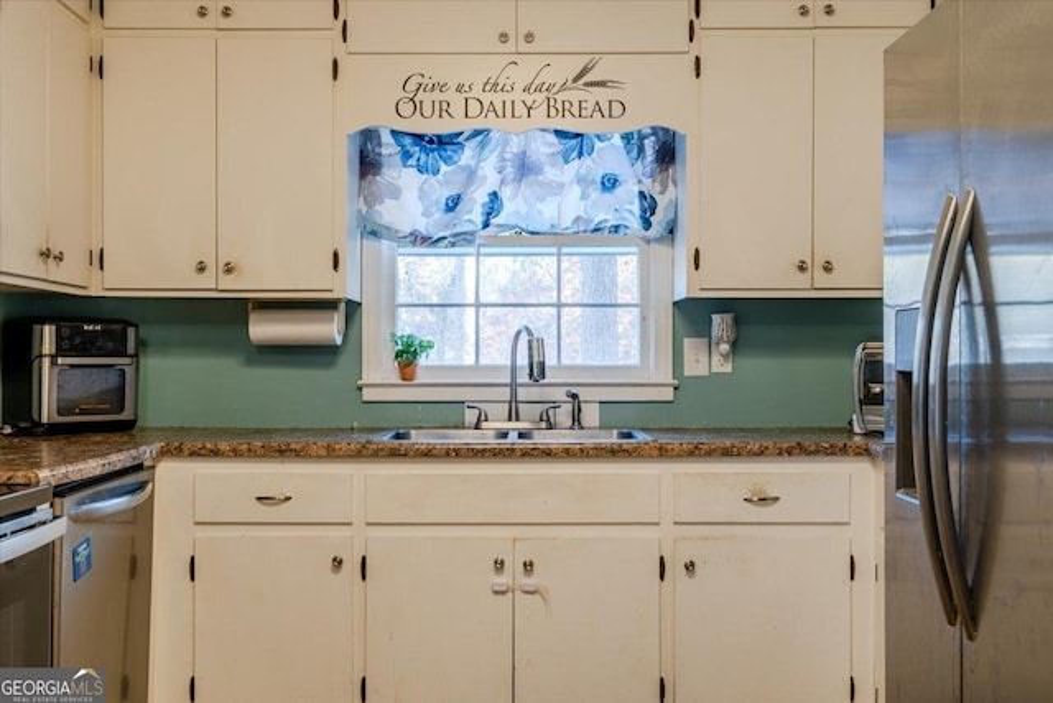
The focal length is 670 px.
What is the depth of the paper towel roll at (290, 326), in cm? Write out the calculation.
Opposite edges: (247, 324), (346, 324)
Physical size ~ 33.4 cm
Apparent size = 346 - 247 = 99 px
Depth = focal length * physical size / apparent size = 670 * 33.4 / 99 = 226.0 cm
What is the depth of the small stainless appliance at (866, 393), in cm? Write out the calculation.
Opposite edges: (868, 341), (868, 433)
Physical size ~ 29.2 cm
Apparent size = 433 - 341 = 92 px
Depth = focal length * physical size / apparent size = 670 * 29.2 / 92 = 212.7 cm
